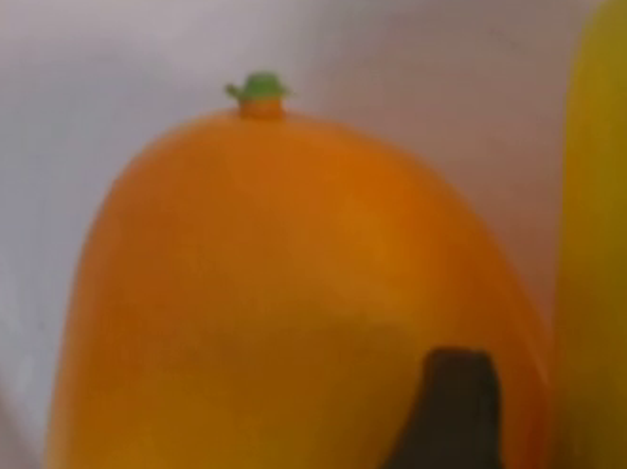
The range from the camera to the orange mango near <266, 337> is 12 centimeters.
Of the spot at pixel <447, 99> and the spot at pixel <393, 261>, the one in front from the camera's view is the spot at pixel <393, 261>.
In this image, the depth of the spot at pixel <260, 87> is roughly 17 centimeters.
